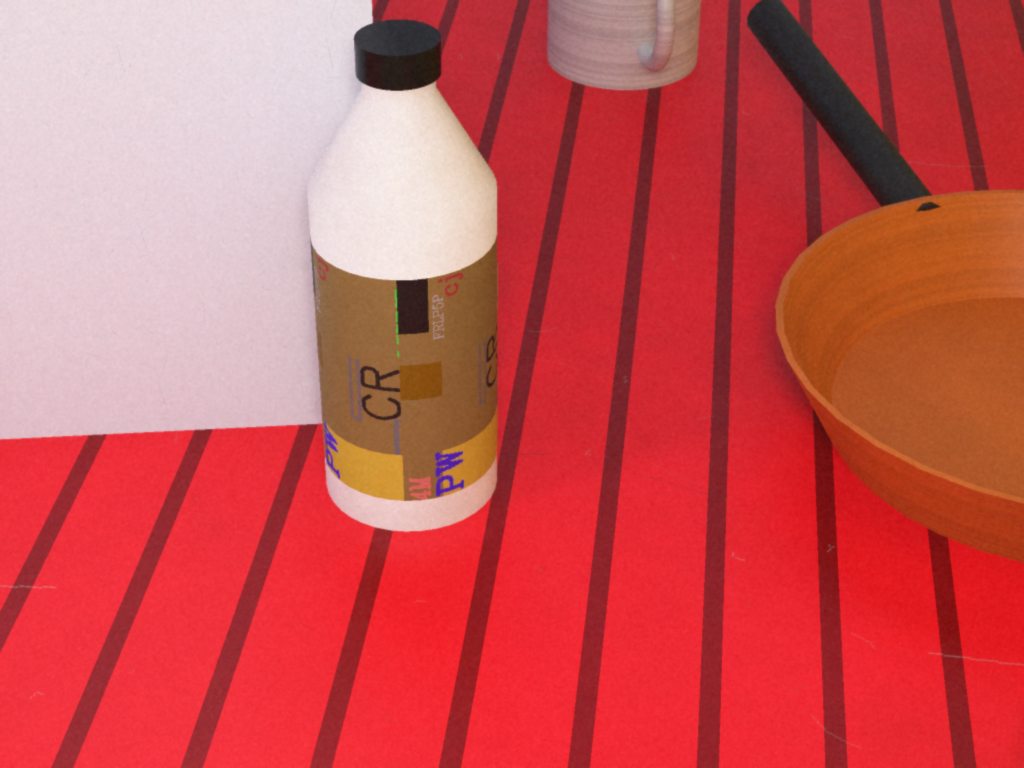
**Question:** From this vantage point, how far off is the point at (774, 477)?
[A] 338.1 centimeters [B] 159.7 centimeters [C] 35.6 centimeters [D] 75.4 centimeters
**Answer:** D

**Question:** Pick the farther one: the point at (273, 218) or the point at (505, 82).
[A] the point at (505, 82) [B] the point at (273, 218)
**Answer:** A

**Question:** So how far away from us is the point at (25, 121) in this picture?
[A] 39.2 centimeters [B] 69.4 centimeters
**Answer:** B

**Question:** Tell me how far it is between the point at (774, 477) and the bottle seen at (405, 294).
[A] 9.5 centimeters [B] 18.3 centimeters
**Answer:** B

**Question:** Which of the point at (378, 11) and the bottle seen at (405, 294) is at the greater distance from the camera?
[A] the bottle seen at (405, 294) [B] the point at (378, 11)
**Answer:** B

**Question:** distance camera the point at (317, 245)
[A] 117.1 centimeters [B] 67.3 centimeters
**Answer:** B

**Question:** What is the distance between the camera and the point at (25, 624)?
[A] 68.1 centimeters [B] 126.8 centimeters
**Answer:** A

